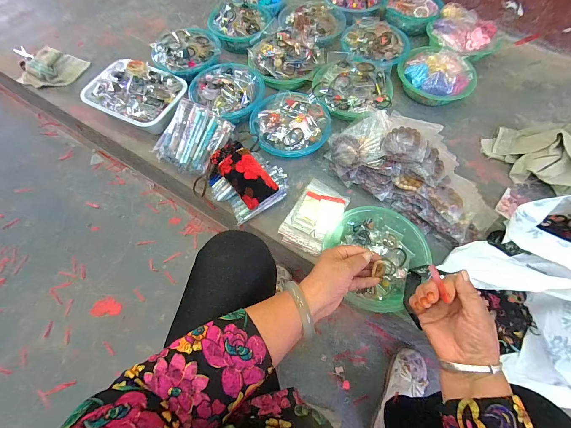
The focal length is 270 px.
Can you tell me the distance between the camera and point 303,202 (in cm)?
73.1

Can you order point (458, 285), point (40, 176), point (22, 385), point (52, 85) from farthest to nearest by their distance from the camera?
1. point (40, 176)
2. point (52, 85)
3. point (22, 385)
4. point (458, 285)

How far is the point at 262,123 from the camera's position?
75.2 centimetres

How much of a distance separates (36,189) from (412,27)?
154.0cm

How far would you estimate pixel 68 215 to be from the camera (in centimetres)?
93.8

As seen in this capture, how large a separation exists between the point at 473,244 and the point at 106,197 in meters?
1.142

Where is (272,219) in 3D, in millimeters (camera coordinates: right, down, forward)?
(-35, 15, 721)

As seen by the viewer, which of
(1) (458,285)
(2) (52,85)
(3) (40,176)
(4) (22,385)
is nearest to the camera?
(1) (458,285)

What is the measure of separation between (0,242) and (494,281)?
55.40 inches

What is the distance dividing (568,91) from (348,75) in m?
0.839

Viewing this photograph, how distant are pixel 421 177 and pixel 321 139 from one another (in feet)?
0.906

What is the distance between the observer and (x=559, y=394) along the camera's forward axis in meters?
0.436

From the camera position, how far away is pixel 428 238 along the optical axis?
2.313ft

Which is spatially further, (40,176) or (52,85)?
(40,176)

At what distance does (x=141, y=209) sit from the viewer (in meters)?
0.950

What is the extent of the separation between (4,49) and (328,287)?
56.85 inches

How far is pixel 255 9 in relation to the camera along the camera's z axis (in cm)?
99.8

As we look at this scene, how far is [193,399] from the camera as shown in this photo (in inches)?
10.78

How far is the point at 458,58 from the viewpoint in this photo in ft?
2.891

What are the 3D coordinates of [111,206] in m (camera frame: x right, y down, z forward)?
(-0.610, -0.027, 0.952)

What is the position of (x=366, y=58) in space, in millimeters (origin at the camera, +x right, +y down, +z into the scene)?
(265, -507, 883)

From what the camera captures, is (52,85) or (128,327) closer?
(128,327)

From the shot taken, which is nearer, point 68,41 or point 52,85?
point 52,85
